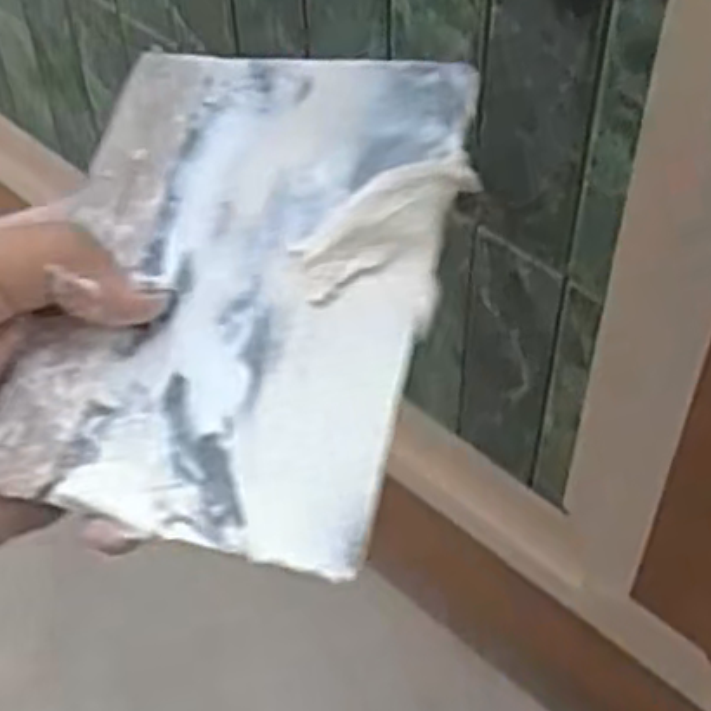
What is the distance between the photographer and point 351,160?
300mm

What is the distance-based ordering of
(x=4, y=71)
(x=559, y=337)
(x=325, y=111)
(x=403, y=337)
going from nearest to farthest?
(x=403, y=337) < (x=325, y=111) < (x=559, y=337) < (x=4, y=71)

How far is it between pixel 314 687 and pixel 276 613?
52 millimetres

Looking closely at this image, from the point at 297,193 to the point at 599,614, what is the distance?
381mm

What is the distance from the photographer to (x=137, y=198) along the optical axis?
0.303m

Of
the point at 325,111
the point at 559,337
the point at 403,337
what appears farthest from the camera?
the point at 559,337

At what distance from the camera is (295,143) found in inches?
12.00

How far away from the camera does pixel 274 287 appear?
287 millimetres

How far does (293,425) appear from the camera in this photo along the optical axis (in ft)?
0.894

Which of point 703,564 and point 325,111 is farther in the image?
point 703,564

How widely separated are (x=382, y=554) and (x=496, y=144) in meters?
0.385

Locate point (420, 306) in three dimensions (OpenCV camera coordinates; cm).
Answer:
(1.6, -1.3, 27.9)

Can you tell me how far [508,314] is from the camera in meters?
0.511

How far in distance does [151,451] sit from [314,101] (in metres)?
0.106

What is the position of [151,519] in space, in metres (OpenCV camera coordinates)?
(-0.046, 0.036, 0.267)

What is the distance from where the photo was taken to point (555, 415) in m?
0.535

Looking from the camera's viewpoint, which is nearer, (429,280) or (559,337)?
(429,280)

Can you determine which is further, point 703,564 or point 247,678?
point 247,678

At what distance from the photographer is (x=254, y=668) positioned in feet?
2.471

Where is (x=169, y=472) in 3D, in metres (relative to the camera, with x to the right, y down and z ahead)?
(-0.043, 0.026, 0.272)

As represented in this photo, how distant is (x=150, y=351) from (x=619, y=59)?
18.8 centimetres

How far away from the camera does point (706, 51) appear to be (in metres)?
0.326
